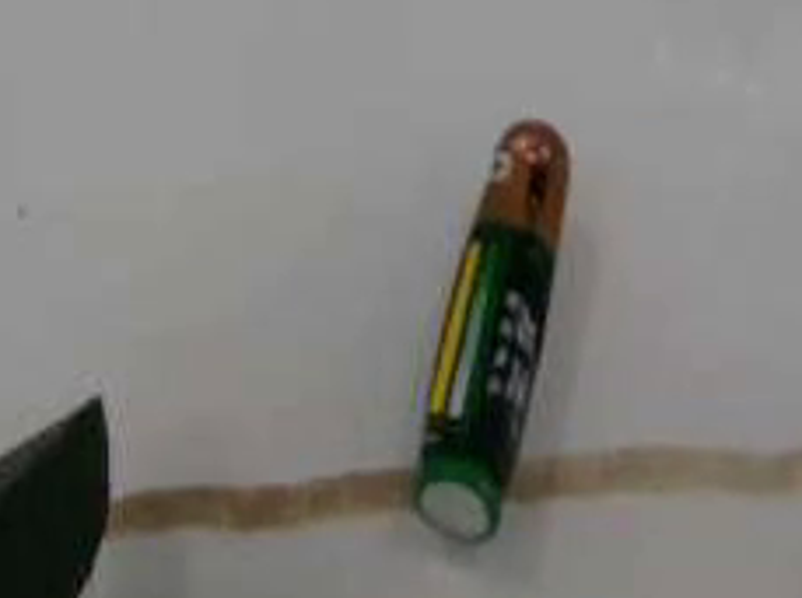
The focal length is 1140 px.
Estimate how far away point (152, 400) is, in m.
0.136
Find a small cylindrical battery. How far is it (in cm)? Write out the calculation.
Pixel: (495, 333)
Edges: (444, 319), (543, 340)
Span in pixels = sqrt((543 - 444)**2 + (340 - 319)**2) = 101 px
Real span ~ 1.2 cm
Depth = focal length * real span / span in pixels = 1140 * 1.2 / 101 = 13.5 cm
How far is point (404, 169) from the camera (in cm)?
15.3
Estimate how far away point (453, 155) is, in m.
0.154
